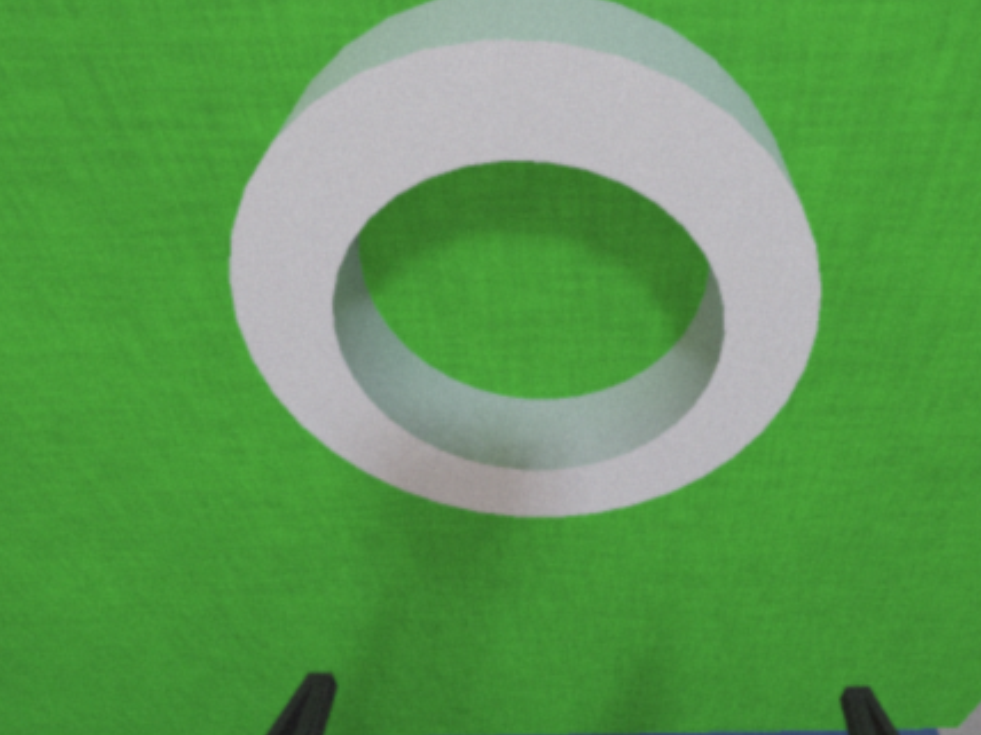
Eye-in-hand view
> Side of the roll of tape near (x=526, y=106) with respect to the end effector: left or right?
Left.
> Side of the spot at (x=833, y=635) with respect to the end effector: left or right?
Right.
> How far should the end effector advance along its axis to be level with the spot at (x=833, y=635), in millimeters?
95 millimeters.
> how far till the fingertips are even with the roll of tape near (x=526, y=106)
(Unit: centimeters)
5.5 centimeters.
